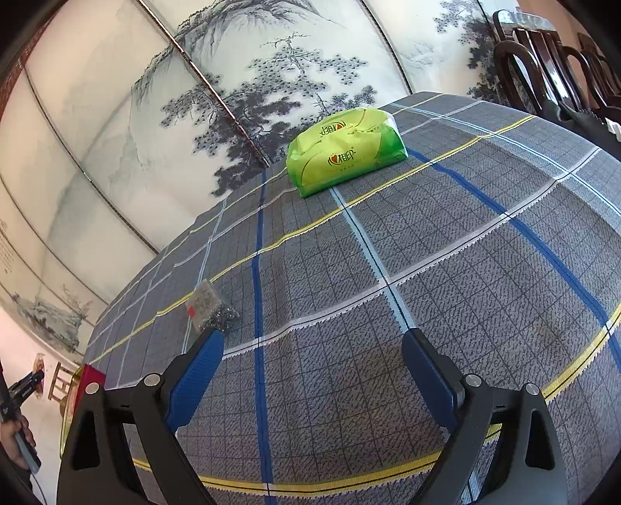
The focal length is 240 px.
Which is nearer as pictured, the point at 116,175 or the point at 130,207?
the point at 116,175

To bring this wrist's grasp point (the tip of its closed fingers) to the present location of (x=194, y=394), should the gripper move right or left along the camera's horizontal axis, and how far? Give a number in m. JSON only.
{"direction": "left", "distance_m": 0.045}

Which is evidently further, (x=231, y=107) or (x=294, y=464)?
(x=231, y=107)

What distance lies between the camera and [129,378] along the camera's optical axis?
0.788 feet

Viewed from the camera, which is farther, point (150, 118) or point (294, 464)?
point (150, 118)

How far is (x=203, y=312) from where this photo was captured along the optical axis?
0.191 meters

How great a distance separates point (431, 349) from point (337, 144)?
225 millimetres

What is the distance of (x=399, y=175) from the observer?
0.220 metres

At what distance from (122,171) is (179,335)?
24.23 inches

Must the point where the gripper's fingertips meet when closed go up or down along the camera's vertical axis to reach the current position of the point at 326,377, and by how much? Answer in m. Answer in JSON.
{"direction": "down", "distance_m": 0.029}

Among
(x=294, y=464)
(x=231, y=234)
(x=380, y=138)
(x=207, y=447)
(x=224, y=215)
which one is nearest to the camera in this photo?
(x=294, y=464)

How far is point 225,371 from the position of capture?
0.553 ft

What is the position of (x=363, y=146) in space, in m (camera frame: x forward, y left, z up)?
(0.226, -0.054, 0.122)

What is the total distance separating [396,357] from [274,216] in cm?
23.1

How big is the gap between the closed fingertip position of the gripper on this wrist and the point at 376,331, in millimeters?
37

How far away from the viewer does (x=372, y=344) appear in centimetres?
12.7

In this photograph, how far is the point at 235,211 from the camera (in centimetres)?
39.7

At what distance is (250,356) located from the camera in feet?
0.548

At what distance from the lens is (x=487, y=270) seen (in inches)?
4.51

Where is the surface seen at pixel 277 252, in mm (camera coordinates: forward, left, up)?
(231, 33, 10)

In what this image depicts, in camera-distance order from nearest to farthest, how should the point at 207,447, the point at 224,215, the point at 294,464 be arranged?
the point at 294,464 → the point at 207,447 → the point at 224,215

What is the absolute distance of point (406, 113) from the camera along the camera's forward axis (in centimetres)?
33.2

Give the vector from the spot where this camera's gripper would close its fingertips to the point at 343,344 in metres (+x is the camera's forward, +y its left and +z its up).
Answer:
(0.008, -0.018, -0.012)

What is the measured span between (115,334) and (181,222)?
40.4 centimetres

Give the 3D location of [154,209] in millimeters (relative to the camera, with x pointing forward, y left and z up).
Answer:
(619, 493, 167)

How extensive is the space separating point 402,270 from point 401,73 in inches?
27.57

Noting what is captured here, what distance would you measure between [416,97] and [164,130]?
62.2 centimetres
